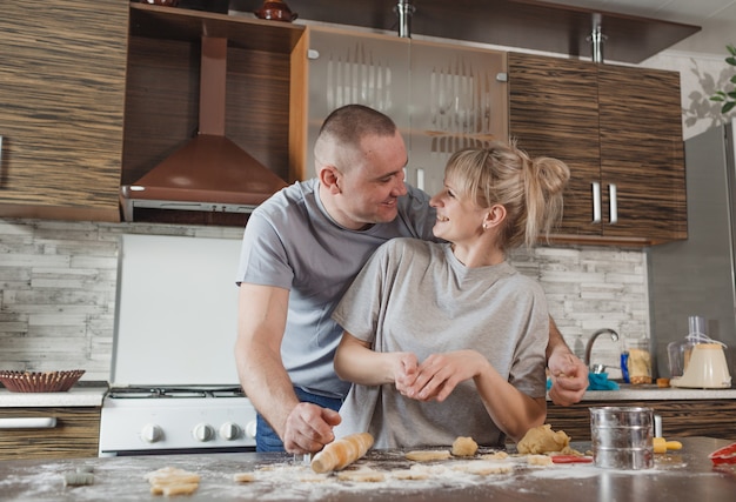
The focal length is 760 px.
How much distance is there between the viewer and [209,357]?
3.16 meters

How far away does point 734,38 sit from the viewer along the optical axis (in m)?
3.90

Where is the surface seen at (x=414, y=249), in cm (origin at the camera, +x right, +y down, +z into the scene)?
(11, 0, 174)

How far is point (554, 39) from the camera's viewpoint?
365 cm

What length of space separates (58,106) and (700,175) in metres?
2.77

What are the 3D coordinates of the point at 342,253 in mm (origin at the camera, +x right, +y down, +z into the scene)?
(-64, 6, 1925)

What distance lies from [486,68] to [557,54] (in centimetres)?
71

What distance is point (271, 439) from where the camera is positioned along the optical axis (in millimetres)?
1946

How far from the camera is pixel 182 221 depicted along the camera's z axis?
3203 mm

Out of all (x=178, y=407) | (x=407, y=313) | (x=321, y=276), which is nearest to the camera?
(x=407, y=313)

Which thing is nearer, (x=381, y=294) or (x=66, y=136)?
(x=381, y=294)

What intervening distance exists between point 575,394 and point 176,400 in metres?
1.52

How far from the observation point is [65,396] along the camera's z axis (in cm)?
245

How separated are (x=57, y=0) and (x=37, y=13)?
9cm

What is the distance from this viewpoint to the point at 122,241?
10.3ft

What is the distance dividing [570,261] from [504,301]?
218 centimetres

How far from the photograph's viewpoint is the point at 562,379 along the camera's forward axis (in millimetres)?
1596

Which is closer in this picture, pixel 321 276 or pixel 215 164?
pixel 321 276

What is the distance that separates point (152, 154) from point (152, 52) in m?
0.45

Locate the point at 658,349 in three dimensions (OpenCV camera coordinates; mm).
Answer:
(1428, 485, 3732)

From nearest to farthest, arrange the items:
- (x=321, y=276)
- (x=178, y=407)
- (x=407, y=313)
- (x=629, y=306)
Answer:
(x=407, y=313) < (x=321, y=276) < (x=178, y=407) < (x=629, y=306)

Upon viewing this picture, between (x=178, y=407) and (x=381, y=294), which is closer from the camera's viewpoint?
(x=381, y=294)

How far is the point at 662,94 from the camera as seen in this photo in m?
3.60
